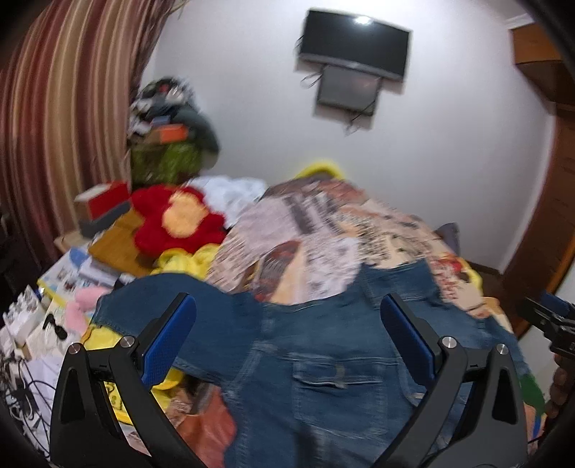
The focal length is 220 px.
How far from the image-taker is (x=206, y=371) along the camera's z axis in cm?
25.0

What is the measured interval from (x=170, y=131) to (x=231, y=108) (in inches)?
21.00

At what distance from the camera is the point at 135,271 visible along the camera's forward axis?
1.565ft

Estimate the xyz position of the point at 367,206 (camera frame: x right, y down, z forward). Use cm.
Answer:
(29.6, -9.7, 79.3)

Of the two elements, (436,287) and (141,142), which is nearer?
(436,287)

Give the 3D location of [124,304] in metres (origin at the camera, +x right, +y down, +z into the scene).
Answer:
(-0.299, 0.131, 0.306)

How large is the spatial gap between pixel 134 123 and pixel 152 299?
1624 millimetres

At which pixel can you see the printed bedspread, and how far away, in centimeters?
[324,230], 69.0 centimeters

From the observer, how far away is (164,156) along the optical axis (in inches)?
49.21

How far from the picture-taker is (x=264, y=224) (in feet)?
2.13

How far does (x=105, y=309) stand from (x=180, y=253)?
22.0cm

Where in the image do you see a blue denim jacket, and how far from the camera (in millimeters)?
[324, 359], 295 millimeters

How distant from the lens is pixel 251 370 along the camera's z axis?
268 mm

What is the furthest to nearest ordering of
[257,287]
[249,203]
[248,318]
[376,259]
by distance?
1. [249,203]
2. [376,259]
3. [257,287]
4. [248,318]

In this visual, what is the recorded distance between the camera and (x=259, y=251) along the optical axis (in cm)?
55.1

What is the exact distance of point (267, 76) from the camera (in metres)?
1.31

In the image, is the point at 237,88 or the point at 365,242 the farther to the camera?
the point at 237,88

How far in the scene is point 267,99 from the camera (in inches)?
55.16

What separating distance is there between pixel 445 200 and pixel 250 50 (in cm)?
190.5
